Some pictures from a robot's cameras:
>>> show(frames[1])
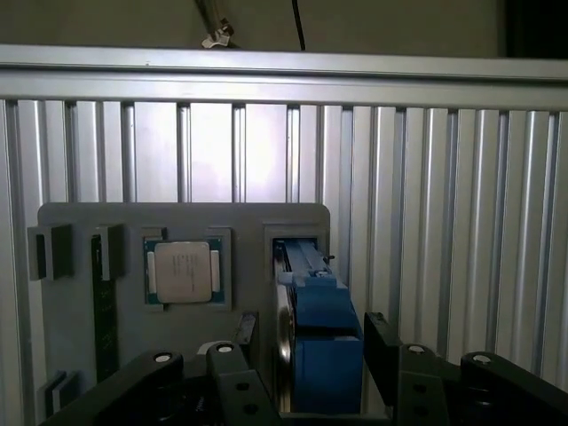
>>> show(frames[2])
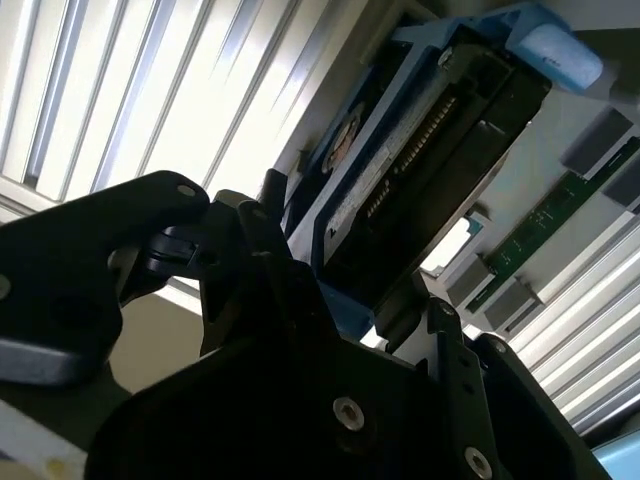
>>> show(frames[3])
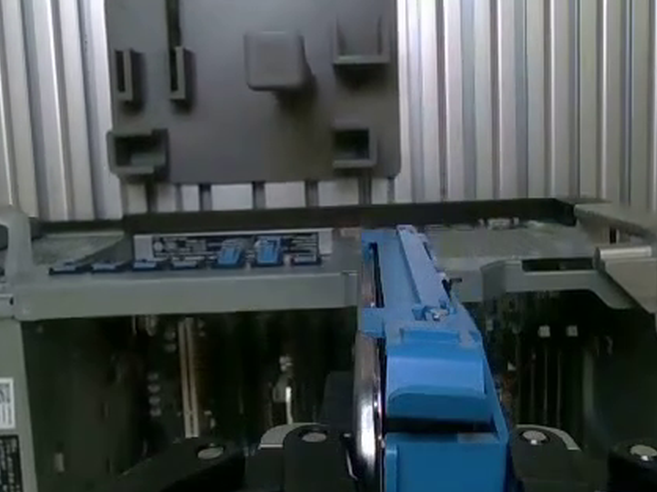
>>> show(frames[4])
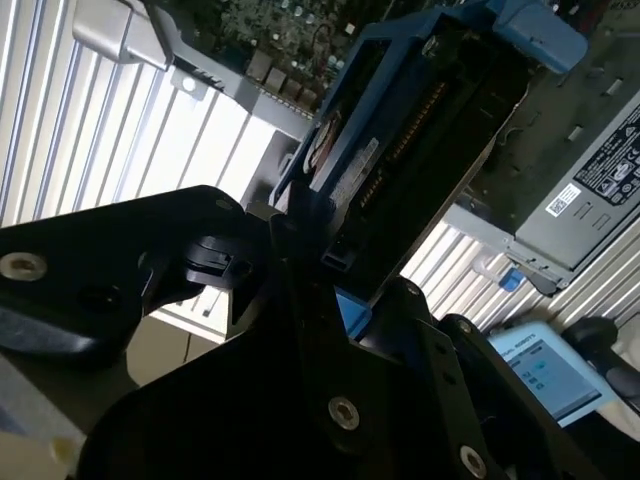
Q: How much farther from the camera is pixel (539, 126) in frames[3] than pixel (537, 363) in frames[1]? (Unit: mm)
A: 168 millimeters
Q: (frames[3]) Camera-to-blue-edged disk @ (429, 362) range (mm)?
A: 113 millimeters
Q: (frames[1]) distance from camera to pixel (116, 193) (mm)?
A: 248 millimeters
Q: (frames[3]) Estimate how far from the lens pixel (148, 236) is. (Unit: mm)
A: 450 millimeters
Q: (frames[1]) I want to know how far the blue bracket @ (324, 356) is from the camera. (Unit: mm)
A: 107 millimeters
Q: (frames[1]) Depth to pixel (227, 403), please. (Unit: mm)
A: 79 millimeters
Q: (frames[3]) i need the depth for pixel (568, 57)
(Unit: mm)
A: 441 millimeters
